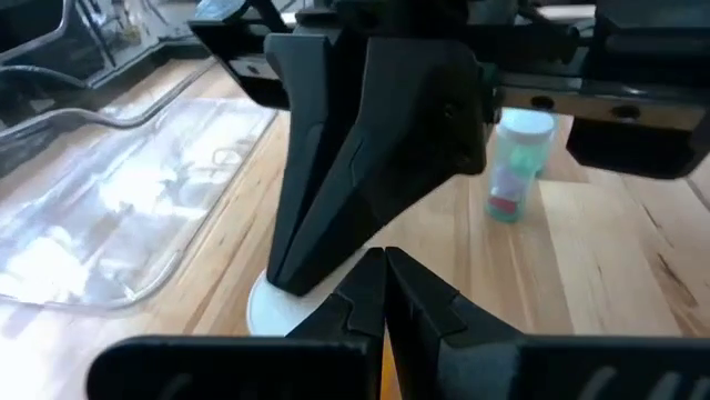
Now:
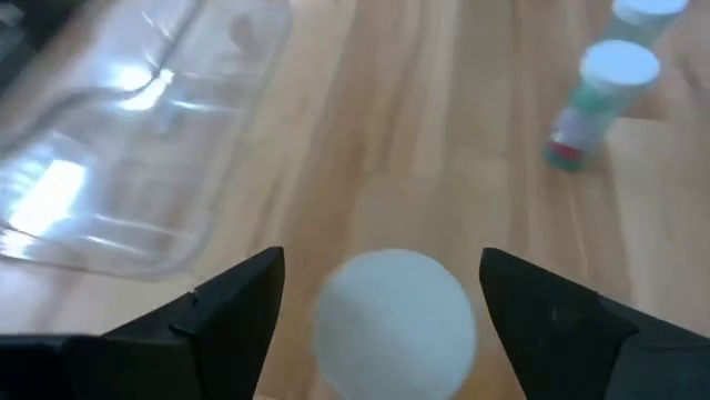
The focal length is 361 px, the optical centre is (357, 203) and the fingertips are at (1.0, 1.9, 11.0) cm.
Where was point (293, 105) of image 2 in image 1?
[269, 171]
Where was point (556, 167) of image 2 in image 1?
[497, 219]
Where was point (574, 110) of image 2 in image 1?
[502, 166]
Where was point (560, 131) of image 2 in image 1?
[495, 186]
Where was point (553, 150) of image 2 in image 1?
[492, 204]
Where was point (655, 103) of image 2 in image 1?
[568, 171]
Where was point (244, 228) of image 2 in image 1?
[210, 263]
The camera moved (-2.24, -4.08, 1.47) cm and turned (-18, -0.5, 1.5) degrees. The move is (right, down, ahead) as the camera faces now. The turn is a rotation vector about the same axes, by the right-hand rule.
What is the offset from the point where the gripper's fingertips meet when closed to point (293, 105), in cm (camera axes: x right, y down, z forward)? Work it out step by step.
Same point in image 1: (269, 171)
Lens distortion: small
Corrected for the turn = (269, 171) rotated by (18, 0.5, -1.5) degrees = (263, 52)
Shift in y = 52 - 105 = -53 px
Pixels from centre = 52 - 203 = -151 px
Depth = (focal length · move down - pixels from centre · move ahead) / shift = (361 · (-4.08) - (-151) · 1.47) / (-53) = (-1472.88 - (-221.97)) / (-53) = -1250.91 / (-53) = 23.6 cm
Right of the camera = (x - centre x) · depth / focal length = (293 - 357) · 23.6 / 361 = -4.2 cm
Down from the camera = (y - centre y) · depth / focal length = (105 - 203) · 23.6 / 361 = -6.4 cm
Offset = (right, down, depth) - fingertips = (-4.2, -6.4, 23.6) - (1.0, 1.9, 11.0) = (-5.2, -8.3, 12.6) cm
Is that point where the fingertips would close? no
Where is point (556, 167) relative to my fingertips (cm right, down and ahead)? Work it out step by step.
Same point in image 1: (497, 219)
Lens distortion: small
Corrected for the turn = (497, 219) rotated by (18, 0.5, -1.5) degrees = (505, 99)
Shift in y = 99 - 167 = -68 px
Pixels from centre = 99 - 203 = -104 px
Depth = (focal length · move down - pixels from centre · move ahead) / shift = (361 · (-4.08) - (-104) · 1.47) / (-68) = (-1472.88 - (-152.88)) / (-68) = -1320 / (-68) = 19.4 cm
Right of the camera = (x - centre x) · depth / focal length = (556 - 357) · 19.4 / 361 = 10.7 cm
Down from the camera = (y - centre y) · depth / focal length = (167 - 203) · 19.4 / 361 = -1.9 cm
Offset = (right, down, depth) - fingertips = (10.7, -1.9, 19.4) - (1.0, 1.9, 11.0) = (9.7, -3.8, 8.4) cm
Is that point where the fingertips would close? no
